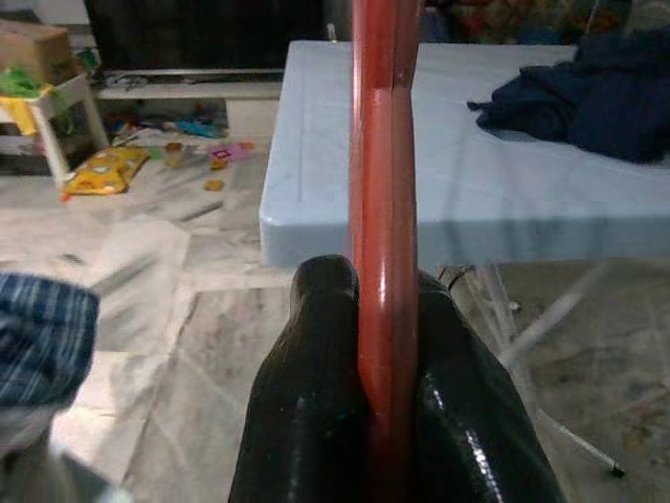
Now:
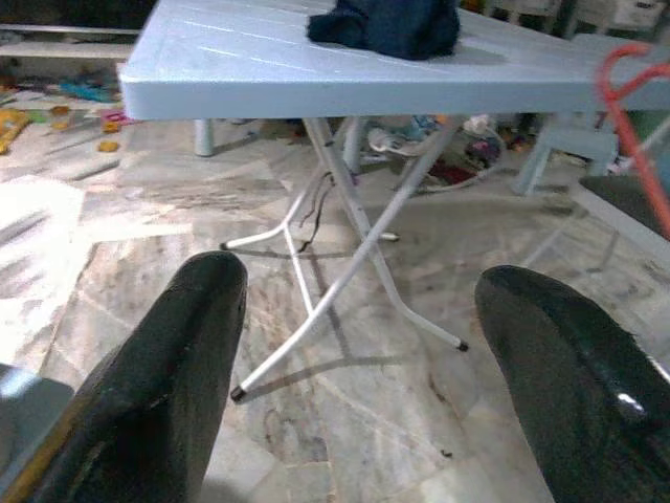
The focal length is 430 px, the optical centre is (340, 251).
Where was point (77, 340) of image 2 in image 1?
[175, 408]
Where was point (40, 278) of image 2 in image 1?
[144, 330]
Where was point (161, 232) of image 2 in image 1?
[262, 284]
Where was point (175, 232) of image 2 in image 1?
[275, 284]
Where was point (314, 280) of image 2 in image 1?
hidden
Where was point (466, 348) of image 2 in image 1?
[622, 474]
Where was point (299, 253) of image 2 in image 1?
hidden
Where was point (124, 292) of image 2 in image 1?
[222, 355]
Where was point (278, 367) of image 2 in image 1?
hidden
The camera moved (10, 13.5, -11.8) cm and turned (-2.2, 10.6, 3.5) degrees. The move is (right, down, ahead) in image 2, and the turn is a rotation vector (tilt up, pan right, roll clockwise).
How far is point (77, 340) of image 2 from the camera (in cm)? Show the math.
In image 1: (175, 408)
Lens distortion: small
With the camera's turn undone = (175, 408) rotated by (2.2, -10.6, -3.5) degrees = (90, 416)
Shift in y = 416 - 340 = 76 px
Pixels from centre = 416 - 251 = 165 px
Depth = (focal length × move down - pixels from centre × move ahead) / shift = (430 × 13.5 - 165 × (-11.8)) / 76 = (5805 - (-1947)) / 76 = 7752 / 76 = 102.0 cm
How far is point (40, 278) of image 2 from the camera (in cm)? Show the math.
In image 1: (144, 330)
Lens distortion: small
With the camera's turn undone = (144, 330) rotated by (2.2, -10.6, -3.5) degrees = (45, 336)
Shift in y = 336 - 278 = 58 px
Pixels from centre = 336 - 251 = 85 px
Depth = (focal length × move down - pixels from centre × move ahead) / shift = (430 × 13.5 - 85 × (-11.8)) / 58 = (5805 - (-1003)) / 58 = 6808 / 58 = 117.4 cm
